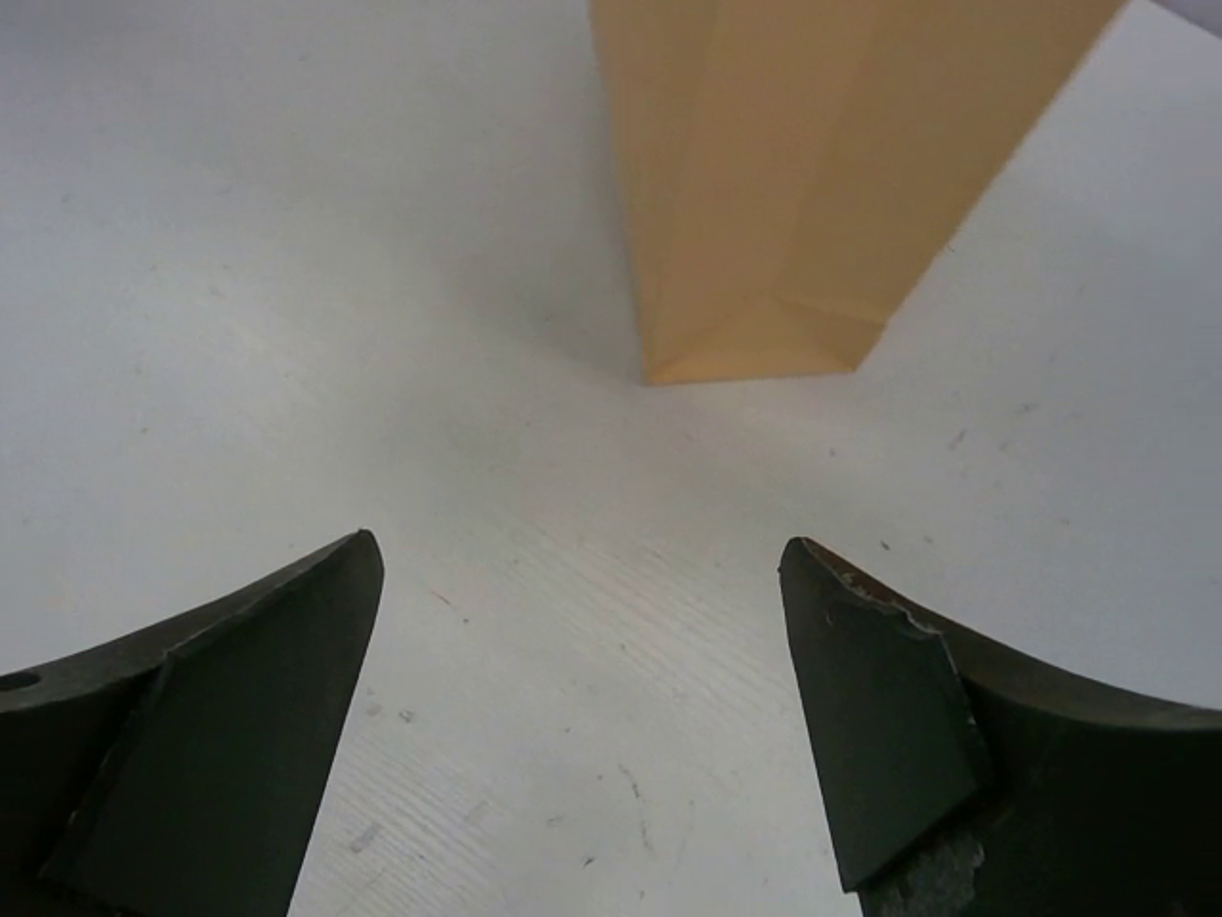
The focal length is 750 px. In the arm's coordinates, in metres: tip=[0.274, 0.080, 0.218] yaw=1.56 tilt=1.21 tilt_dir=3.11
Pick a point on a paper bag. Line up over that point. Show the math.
Paper bag: at (808, 144)
Where the gripper would land: (579, 645)
Error right in the picture: about 0.065 m
Error up in the picture: about 0.129 m
Picture right, in the arm's axes = (cos(yaw), sin(yaw)) = (cos(1.56), sin(1.56)) = (0.011, 1.000)
Picture up, in the arm's axes = (-sin(yaw), cos(yaw)) = (-1.000, 0.011)
Move = error right * picture right + error up * picture up = 0.065 * (0.011, 1.000) + 0.129 * (-1.000, 0.011) = (-0.128, 0.066) m
Goal = tip + move = (0.274, 0.080) + (-0.128, 0.066) = (0.146, 0.146) m
Length of the move = sqrt((-0.128)^2 + 0.066^2) = 0.144 m
Lined up before the move (within 0.02 m)? 0.144 >= 0.02, so no
